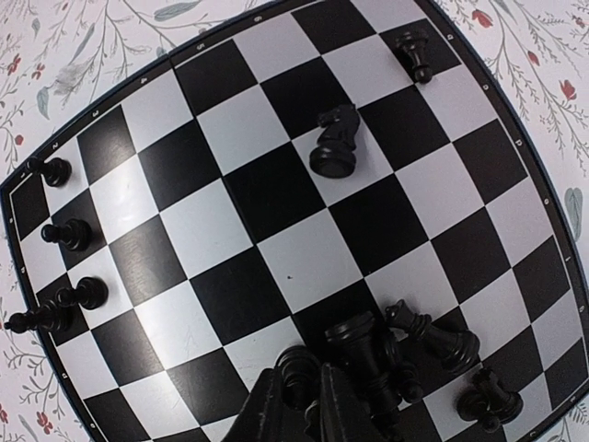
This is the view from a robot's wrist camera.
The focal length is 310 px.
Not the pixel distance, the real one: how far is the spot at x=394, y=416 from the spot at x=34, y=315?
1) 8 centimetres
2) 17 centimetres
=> 2
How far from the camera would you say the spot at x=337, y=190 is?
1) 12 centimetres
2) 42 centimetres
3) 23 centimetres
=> 1
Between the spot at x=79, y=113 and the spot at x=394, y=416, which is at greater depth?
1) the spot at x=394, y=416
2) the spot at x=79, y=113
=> 2
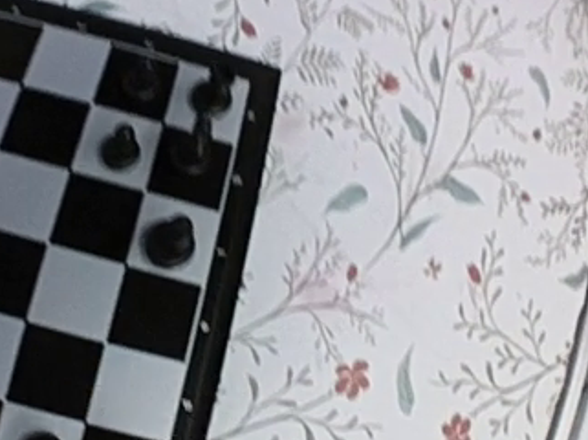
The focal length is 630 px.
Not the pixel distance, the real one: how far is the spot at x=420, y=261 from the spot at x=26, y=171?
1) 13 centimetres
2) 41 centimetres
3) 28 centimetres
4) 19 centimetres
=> 4
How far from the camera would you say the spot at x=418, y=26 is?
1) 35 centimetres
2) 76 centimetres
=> 1
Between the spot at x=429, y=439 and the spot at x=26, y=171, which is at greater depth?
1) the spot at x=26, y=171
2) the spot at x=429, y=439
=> 2
